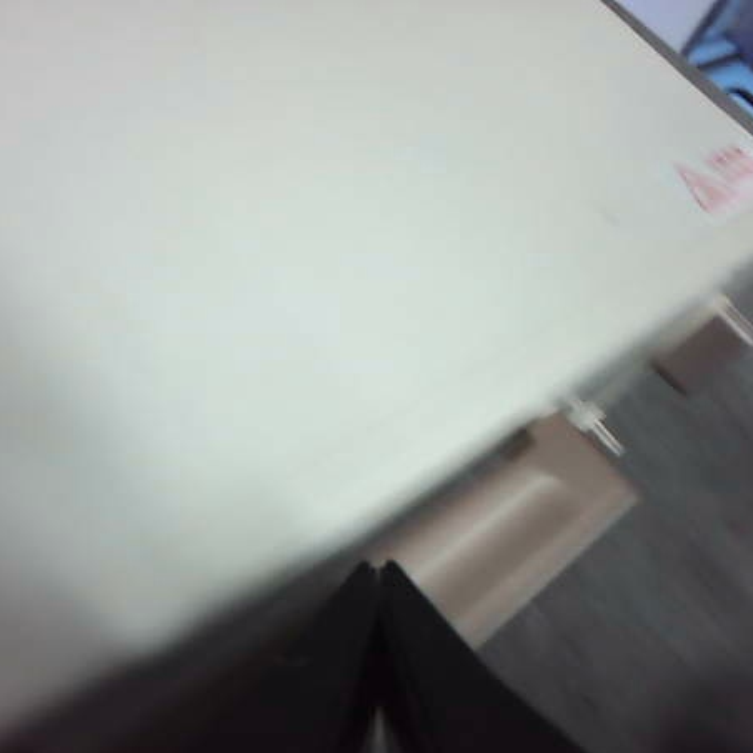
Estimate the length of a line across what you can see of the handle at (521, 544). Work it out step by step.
Real size ≈ 2.2 cm
Edge pixels: (470, 488), (551, 578)
Apparent size = √((551 − 470)² + (578 − 488)²) = 121 px
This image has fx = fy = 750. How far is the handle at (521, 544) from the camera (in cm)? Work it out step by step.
Distance from the camera = focal length × real size / apparent size = 750 × 2.2 / 121 = 13.6 cm
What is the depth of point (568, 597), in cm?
37.3
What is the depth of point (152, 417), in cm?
12.1
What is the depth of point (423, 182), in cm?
17.1
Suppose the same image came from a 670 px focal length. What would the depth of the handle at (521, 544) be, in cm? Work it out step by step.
Distance from the camera = focal length × real size / apparent size = 670 × 2.2 / 121 = 12.2 cm
